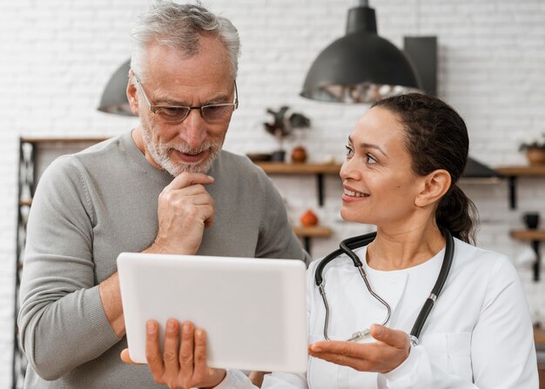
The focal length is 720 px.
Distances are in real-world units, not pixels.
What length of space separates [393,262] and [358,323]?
0.58ft

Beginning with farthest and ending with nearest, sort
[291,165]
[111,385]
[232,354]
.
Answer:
[291,165] → [111,385] → [232,354]

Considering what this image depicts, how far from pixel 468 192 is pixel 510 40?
116 centimetres

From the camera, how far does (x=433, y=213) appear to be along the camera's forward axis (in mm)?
1726

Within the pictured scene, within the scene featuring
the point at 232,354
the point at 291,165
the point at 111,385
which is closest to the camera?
the point at 232,354

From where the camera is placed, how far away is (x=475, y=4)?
5.29 meters

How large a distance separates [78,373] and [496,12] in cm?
453

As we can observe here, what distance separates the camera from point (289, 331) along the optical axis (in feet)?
4.08

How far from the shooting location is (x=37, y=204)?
1673 millimetres

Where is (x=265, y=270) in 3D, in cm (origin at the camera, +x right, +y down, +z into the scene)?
(-1, 12, 119)

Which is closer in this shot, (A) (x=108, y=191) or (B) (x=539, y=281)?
(A) (x=108, y=191)

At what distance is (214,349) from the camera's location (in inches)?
50.7

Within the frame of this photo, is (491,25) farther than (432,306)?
Yes

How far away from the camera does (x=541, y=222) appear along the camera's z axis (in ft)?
17.2

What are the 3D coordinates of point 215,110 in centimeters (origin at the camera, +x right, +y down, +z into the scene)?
(-13, -19, 167)

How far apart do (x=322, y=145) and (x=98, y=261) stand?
3759 millimetres

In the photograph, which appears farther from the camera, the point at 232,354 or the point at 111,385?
the point at 111,385

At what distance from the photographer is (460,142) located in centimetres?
171

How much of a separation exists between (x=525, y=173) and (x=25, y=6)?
383 cm

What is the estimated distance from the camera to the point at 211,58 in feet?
5.41

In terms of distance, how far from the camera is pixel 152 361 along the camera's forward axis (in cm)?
131

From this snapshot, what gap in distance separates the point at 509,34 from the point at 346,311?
424 centimetres

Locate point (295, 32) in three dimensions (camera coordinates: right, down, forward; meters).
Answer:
(0.17, -1.20, 5.34)
